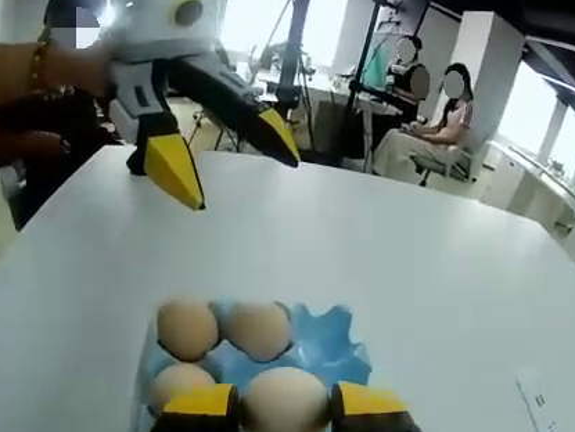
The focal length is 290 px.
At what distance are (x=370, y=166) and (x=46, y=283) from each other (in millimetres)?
2065

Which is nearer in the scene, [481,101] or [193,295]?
[193,295]

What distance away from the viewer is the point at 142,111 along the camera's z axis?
0.515ft

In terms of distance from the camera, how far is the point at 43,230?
25.6cm

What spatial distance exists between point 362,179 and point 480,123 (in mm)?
1755

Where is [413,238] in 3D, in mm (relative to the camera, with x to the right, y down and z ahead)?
(183, 30, 395)

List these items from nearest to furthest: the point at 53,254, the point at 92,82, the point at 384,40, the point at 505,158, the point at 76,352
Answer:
the point at 76,352 → the point at 92,82 → the point at 53,254 → the point at 384,40 → the point at 505,158

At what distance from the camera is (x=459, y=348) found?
0.770ft

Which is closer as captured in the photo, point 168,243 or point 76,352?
point 76,352

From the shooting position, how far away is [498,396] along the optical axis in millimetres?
186

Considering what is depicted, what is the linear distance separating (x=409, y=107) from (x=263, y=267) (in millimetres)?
2204

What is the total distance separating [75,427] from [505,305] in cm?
48.4

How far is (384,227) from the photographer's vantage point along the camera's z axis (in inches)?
15.85

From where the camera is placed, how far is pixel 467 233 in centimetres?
46.0

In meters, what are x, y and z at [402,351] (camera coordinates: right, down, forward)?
(0.104, 0.118, 0.226)

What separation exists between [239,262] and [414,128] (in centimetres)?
211.2

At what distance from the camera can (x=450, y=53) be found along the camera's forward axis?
346.0cm

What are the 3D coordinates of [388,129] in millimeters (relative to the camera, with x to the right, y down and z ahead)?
(731, -645, 1978)

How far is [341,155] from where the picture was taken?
7.001ft

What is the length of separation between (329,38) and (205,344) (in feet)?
14.456

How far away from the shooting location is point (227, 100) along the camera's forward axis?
0.209 m

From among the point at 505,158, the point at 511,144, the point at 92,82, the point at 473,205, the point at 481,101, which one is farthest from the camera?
the point at 511,144

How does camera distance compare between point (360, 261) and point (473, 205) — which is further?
point (473, 205)
